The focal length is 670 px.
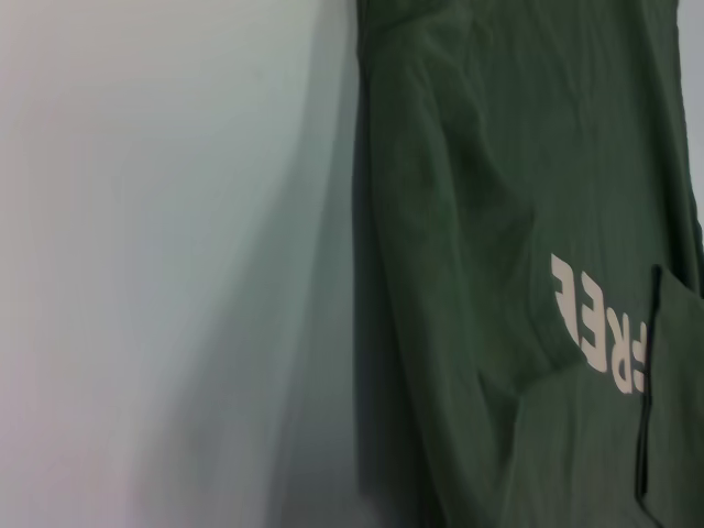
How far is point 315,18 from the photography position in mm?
232

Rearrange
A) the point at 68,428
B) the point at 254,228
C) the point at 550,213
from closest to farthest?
the point at 68,428
the point at 254,228
the point at 550,213

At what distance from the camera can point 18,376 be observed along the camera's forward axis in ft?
0.447

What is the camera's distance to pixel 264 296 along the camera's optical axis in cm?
19.1

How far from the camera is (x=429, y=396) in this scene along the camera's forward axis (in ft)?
0.710

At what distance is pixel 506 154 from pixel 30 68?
0.762 feet

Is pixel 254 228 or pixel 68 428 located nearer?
pixel 68 428

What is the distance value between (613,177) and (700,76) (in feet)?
1.314

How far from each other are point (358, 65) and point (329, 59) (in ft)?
0.055

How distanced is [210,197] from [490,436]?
0.146m

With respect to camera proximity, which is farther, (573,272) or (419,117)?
(573,272)

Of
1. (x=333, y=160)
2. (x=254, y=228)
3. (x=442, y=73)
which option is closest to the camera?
(x=254, y=228)

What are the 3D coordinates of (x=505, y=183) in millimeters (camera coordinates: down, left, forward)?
(-39, -72, 303)

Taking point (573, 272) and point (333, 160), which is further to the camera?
point (573, 272)

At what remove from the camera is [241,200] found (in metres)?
0.191

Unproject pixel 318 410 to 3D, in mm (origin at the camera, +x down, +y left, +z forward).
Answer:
(42, 8, 200)

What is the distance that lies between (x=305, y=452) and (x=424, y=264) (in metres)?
0.073

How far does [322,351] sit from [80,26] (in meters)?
0.110

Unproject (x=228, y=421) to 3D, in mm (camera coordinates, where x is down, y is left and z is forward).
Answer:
(40, 30, 174)

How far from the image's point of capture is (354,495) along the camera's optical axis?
0.676ft

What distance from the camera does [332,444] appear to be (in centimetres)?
20.2

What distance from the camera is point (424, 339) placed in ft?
0.712

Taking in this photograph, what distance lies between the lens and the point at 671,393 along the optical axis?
1.485 feet
